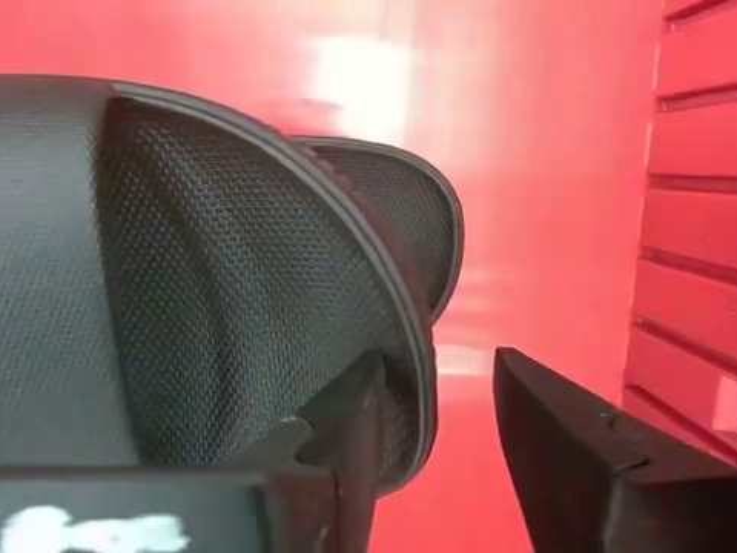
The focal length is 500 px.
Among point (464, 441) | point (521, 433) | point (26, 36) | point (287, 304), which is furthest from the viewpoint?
point (464, 441)

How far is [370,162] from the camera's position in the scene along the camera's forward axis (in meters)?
0.179

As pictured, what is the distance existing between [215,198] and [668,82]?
0.197m

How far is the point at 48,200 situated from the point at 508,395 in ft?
0.291

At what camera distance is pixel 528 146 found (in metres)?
0.209

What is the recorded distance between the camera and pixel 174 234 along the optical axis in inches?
4.04

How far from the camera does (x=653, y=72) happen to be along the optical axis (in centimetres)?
20.8

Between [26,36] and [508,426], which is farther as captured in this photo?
[26,36]

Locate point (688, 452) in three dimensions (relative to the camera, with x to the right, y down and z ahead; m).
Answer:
(0.041, 0.022, 0.061)

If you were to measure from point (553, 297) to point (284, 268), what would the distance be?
0.511 ft

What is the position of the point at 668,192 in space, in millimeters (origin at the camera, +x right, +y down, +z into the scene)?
(127, -35, 203)

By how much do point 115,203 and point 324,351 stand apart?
5.1 centimetres

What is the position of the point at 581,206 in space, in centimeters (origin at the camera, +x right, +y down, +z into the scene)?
(9.5, -3.1, 21.6)

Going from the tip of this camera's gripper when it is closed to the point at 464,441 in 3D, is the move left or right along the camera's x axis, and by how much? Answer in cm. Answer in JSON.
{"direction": "right", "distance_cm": 2.9}

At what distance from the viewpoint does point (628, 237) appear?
222 millimetres

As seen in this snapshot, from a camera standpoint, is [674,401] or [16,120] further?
[674,401]

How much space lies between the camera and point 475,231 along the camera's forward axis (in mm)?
213

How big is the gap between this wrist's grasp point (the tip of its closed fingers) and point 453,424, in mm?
134

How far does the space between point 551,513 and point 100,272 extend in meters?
0.087

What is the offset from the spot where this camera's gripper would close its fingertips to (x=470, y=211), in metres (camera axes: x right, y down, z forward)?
(0.027, -0.047, 0.102)

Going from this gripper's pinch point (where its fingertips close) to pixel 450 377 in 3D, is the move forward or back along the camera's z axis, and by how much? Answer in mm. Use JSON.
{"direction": "forward", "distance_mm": 117}

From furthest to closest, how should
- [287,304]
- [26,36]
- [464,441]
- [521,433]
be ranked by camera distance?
[464,441] → [26,36] → [287,304] → [521,433]

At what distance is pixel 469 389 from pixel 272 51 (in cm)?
16.4

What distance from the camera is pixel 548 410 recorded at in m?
0.074

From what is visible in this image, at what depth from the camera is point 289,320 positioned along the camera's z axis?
0.110 m

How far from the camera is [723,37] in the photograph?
175 millimetres

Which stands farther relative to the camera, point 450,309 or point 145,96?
point 450,309
